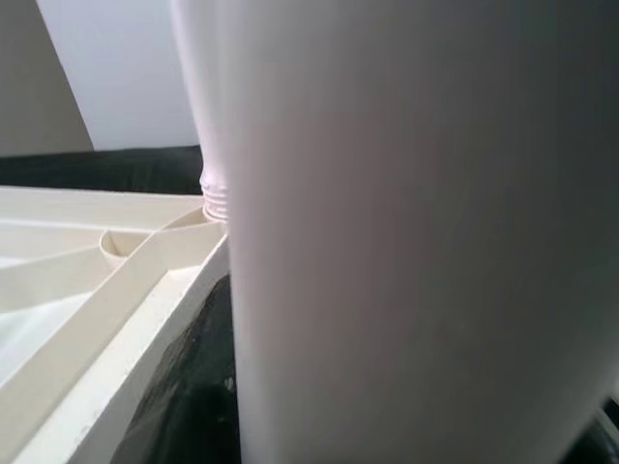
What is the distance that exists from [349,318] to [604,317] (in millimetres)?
43

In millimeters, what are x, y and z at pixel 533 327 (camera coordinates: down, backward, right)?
(16, -62, 36)

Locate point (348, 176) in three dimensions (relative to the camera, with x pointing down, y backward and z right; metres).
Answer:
(-0.008, -0.061, 0.006)

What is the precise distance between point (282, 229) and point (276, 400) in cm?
2.9

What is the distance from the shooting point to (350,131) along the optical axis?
6.0cm

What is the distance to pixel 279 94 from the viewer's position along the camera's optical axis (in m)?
0.065

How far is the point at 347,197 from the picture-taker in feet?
0.203

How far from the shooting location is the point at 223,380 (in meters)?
0.064

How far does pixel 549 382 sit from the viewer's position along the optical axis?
0.214 ft

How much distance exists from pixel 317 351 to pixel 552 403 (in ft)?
0.135

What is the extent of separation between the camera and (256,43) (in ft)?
0.217

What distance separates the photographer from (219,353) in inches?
2.66

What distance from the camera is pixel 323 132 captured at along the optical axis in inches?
2.46

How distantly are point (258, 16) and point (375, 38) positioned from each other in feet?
0.069

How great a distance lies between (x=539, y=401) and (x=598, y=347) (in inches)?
0.55

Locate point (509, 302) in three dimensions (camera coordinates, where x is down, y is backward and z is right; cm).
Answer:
(1.2, -6.0, 3.1)

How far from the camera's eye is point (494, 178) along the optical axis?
56mm
